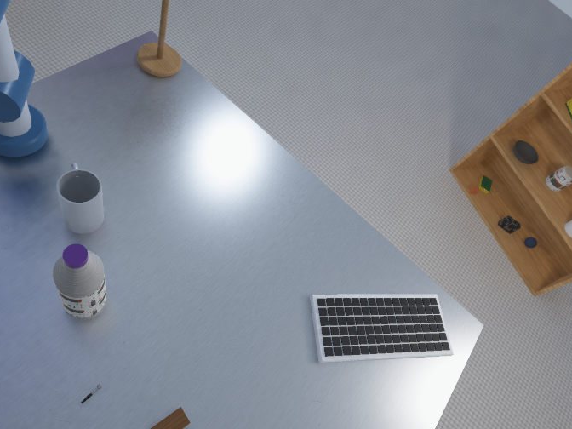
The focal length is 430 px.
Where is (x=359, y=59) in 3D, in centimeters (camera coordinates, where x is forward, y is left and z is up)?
(256.4, -43.8, 92.2)

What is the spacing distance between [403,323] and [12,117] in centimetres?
82.3

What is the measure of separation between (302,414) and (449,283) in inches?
55.96

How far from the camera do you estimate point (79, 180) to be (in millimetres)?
740

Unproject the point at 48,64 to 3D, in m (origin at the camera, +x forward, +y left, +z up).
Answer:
(1.839, 1.019, 0.646)

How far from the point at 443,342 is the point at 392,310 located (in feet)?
0.413

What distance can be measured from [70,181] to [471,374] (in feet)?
5.607

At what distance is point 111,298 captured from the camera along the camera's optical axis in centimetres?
74.1

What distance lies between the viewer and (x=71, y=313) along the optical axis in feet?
2.255

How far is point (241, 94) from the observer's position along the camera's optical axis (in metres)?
2.118

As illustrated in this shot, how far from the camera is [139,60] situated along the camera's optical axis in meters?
0.999

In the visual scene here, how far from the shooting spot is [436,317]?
92.2 centimetres

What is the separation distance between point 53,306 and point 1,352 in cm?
9.4

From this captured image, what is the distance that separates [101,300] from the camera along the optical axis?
686mm

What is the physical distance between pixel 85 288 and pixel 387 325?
57.2 centimetres

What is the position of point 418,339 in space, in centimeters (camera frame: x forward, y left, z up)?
(88.2, -27.0, -25.4)

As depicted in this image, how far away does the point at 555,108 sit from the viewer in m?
1.815

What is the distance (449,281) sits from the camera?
6.518 ft
